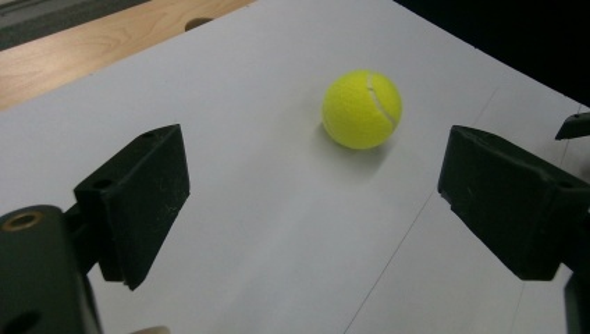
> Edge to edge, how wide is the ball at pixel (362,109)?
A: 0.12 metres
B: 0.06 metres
B: 0.06 metres
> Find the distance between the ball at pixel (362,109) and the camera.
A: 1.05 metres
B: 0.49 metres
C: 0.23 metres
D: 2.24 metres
C: 0.23 metres
